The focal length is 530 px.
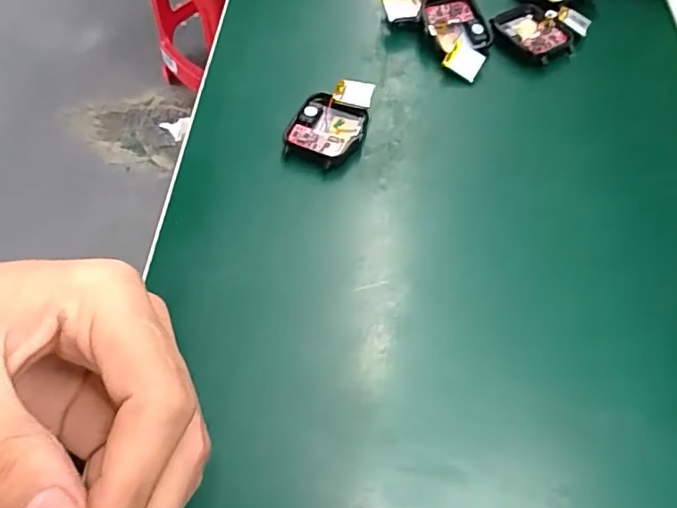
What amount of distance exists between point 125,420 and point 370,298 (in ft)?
0.43

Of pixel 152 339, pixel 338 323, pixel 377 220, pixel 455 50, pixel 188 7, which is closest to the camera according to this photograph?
pixel 152 339

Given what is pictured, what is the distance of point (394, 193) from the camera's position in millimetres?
271

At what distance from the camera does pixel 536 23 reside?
12.94 inches

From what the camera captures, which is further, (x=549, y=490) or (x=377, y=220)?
(x=377, y=220)

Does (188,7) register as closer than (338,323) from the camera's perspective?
No

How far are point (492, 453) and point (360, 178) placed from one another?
0.465 ft

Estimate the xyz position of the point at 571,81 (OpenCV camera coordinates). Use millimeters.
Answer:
(137, -102, 311)

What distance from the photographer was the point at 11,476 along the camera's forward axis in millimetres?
125

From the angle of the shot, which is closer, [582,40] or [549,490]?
[549,490]

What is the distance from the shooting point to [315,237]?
0.26 m

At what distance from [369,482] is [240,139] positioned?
18.6 cm

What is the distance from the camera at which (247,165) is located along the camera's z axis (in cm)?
28.4

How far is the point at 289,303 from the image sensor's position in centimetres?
24.1

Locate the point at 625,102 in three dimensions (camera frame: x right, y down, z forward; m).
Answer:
(0.168, -0.089, 0.309)

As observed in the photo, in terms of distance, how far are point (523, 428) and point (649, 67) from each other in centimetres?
24.5

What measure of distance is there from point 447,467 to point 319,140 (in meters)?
0.17

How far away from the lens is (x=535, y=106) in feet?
0.99

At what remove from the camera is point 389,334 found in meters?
0.23

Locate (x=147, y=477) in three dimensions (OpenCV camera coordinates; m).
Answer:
(-0.046, 0.054, 0.129)

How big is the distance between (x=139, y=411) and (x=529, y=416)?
0.16 m

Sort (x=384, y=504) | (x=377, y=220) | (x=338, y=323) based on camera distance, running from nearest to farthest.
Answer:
(x=384, y=504) < (x=338, y=323) < (x=377, y=220)

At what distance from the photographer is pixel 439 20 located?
0.32 m
